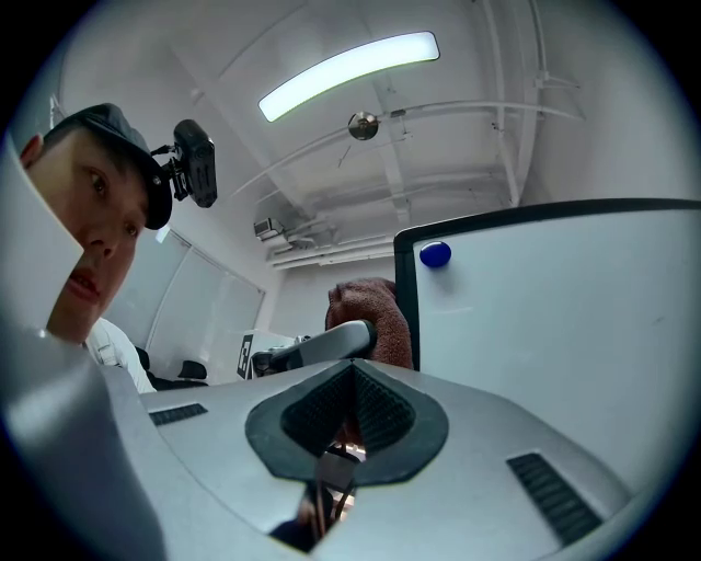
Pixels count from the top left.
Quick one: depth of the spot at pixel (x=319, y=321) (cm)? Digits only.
209.5
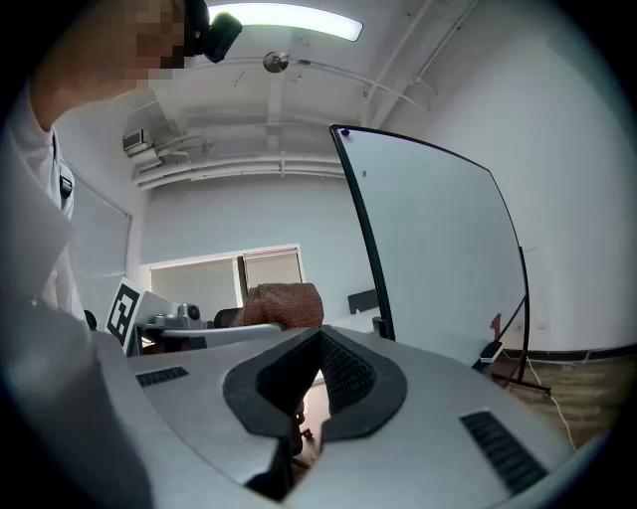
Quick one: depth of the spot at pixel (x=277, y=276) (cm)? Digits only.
191.0
